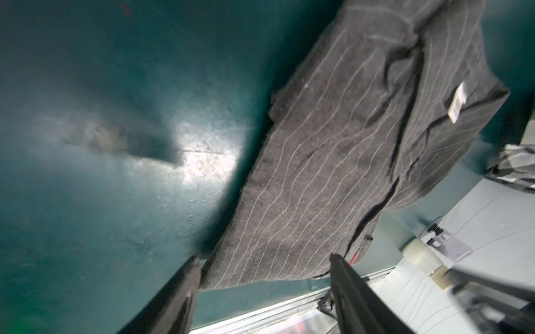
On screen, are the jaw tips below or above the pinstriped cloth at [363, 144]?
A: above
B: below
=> B: below
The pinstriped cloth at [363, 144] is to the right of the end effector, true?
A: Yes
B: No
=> A: Yes
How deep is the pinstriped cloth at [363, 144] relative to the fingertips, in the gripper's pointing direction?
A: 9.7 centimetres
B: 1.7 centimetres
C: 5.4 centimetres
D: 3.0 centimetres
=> C: 5.4 centimetres
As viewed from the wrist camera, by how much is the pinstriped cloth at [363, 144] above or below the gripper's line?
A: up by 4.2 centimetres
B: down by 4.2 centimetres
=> A: up by 4.2 centimetres
